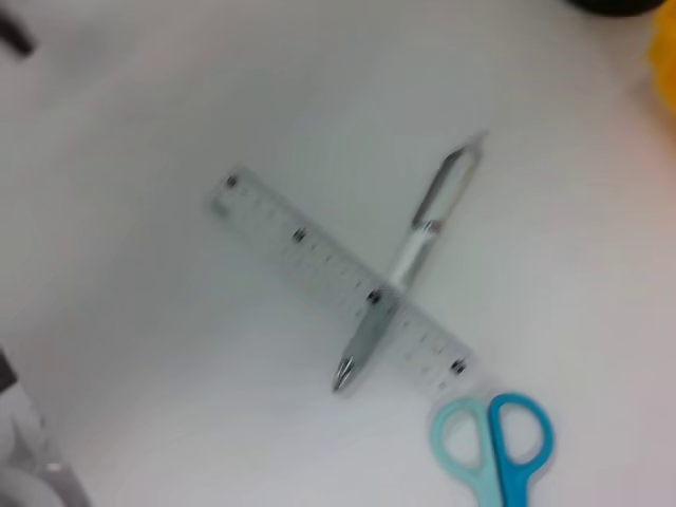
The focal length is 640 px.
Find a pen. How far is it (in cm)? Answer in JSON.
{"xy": [458, 166], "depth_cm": 31.4}
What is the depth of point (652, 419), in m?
0.278
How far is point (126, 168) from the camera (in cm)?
34.2
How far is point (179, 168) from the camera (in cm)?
33.9
